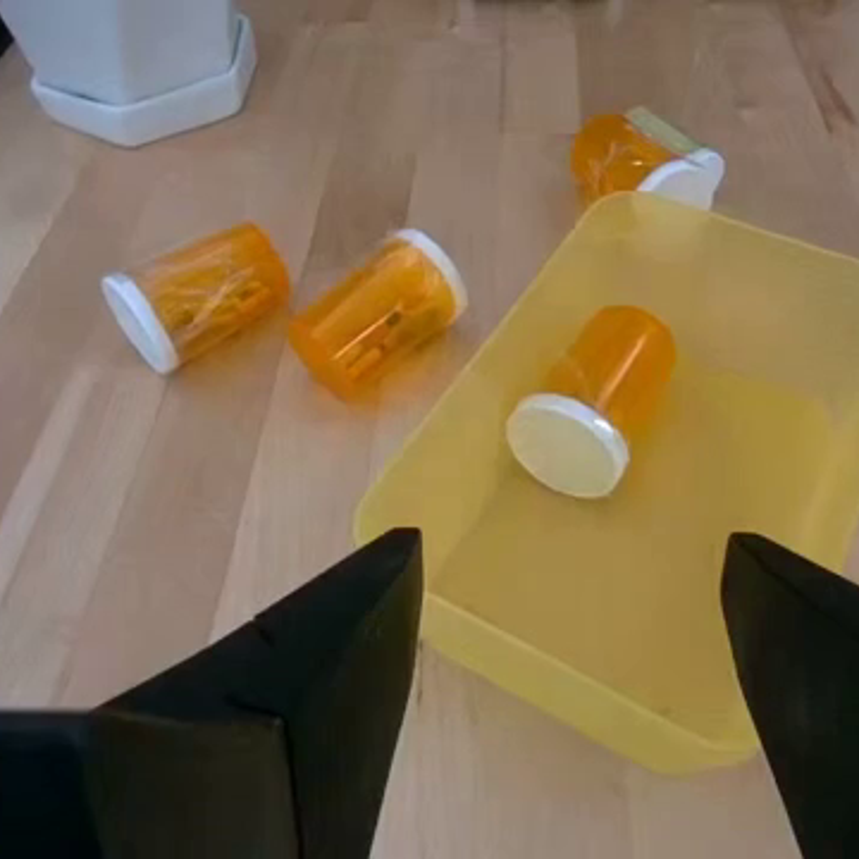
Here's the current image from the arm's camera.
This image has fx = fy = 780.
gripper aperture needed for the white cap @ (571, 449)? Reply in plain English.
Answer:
The real width of the white cap @ (571, 449) is roughly 0.045 m.
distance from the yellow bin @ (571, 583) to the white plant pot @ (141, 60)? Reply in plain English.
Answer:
In the real scene, the yellow bin @ (571, 583) and the white plant pot @ (141, 60) are separated by 0.368 m, point to point.
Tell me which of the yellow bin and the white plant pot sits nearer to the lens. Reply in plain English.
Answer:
For the yellow bin versus the white plant pot, closer to the camera is the yellow bin.
